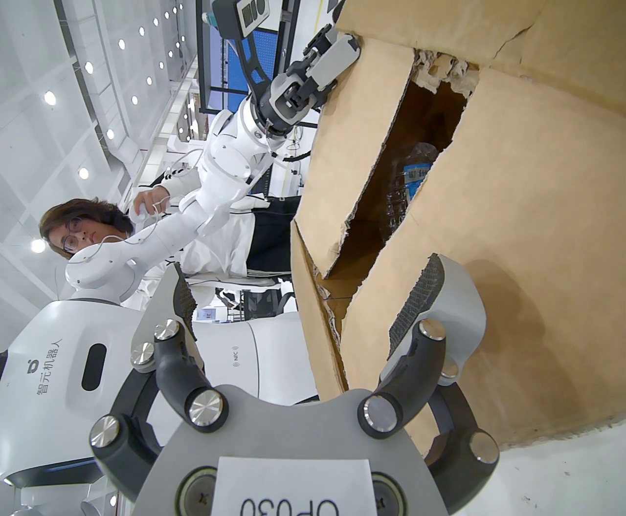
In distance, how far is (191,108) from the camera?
5241 millimetres

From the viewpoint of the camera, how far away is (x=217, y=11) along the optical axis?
0.698 ft

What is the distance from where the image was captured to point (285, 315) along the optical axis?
54.7 centimetres

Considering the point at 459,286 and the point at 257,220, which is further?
the point at 257,220

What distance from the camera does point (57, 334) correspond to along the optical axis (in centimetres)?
34.6

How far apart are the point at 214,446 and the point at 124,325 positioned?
17.93 inches

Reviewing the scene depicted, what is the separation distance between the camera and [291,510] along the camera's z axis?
44 millimetres

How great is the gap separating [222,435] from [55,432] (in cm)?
42.9

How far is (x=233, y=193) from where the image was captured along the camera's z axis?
0.427 metres

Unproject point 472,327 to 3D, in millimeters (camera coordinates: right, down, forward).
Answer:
(56, 24, 73)

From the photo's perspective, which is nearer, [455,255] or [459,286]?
[459,286]

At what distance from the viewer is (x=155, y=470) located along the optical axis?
4.9 centimetres

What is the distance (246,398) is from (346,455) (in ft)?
0.091

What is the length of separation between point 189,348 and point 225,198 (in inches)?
15.69

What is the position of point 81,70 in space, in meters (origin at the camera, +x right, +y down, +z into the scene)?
(-3.420, -2.880, 3.387)

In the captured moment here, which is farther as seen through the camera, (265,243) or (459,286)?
(265,243)

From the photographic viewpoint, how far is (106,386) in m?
0.338
